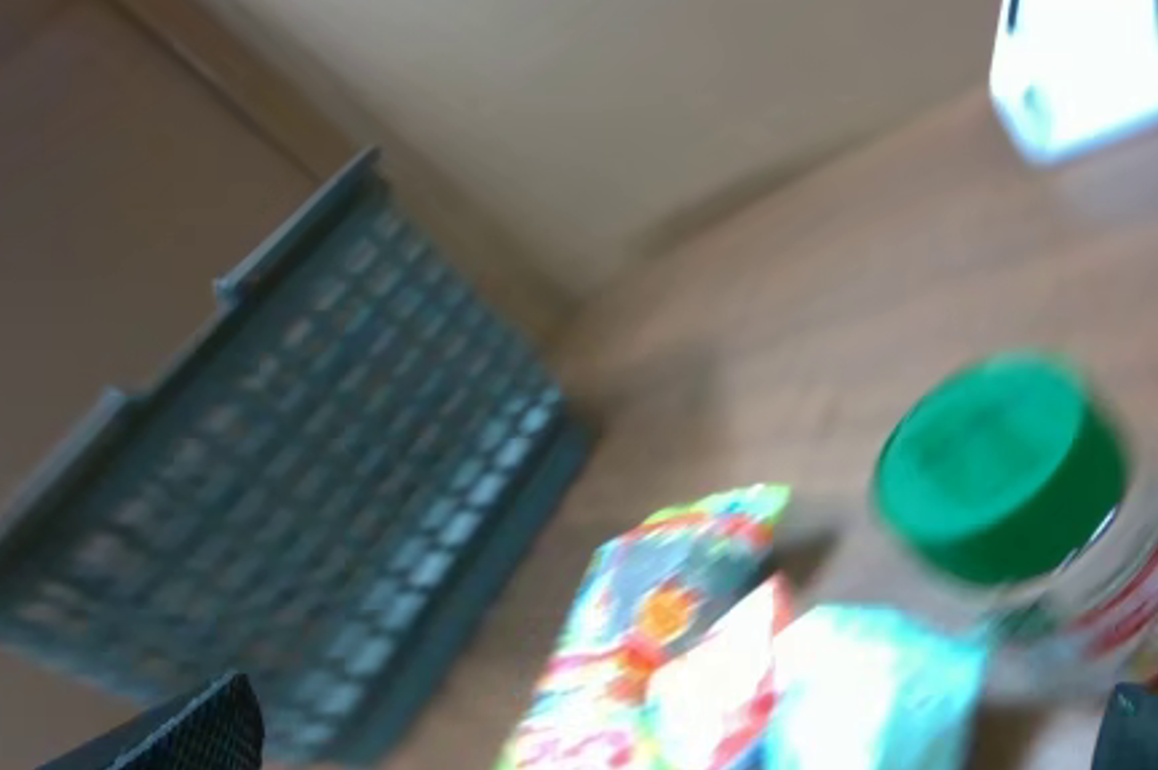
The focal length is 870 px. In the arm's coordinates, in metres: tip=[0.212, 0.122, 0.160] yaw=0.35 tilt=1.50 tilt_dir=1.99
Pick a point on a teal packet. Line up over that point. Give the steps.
Teal packet: pixel (867, 739)
Where the gripper would land: below the image
Offset right in the image ≈ -0.051 m
Offset up in the image ≈ 0.107 m
Image right, in the arm's axes = (cos(yaw), sin(yaw)) = (cos(0.35), sin(0.35)) = (0.939, 0.343)
Image up, in the arm's axes = (-sin(yaw), cos(yaw)) = (-0.343, 0.939)
Move = offset right * image right + offset up * image up = -0.051 * (0.939, 0.343) + 0.107 * (-0.343, 0.939) = (-0.085, 0.083) m
New position = tip + move = (0.212, 0.122) + (-0.085, 0.083) = (0.127, 0.205) m
Length of the move = sqrt((-0.085)^2 + 0.083^2) = 0.119 m
Lined up before moving (within 0.02 m)? 0.119 >= 0.02, so no
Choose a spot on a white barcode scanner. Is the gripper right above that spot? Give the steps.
White barcode scanner: pixel (1105, 1)
Where the gripper would land: below the image
Offset right in the image ≈ 0.175 m
Offset up in the image ≈ 0.396 m
Image right, in the arm's axes = (cos(yaw), sin(yaw)) = (cos(0.35), sin(0.35)) = (0.939, 0.343)
Image up, in the arm's axes = (-sin(yaw), cos(yaw)) = (-0.343, 0.939)
Move = offset right * image right + offset up * image up = 0.175 * (0.939, 0.343) + 0.396 * (-0.343, 0.939) = (0.028, 0.432) m
New position = tip + move = (0.212, 0.122) + (0.028, 0.432) = (0.240, 0.554) m
Length of the move = sqrt(0.028^2 + 0.432^2) = 0.433 m
Lined up (within 0.02 m)? 0.433 >= 0.02, so no
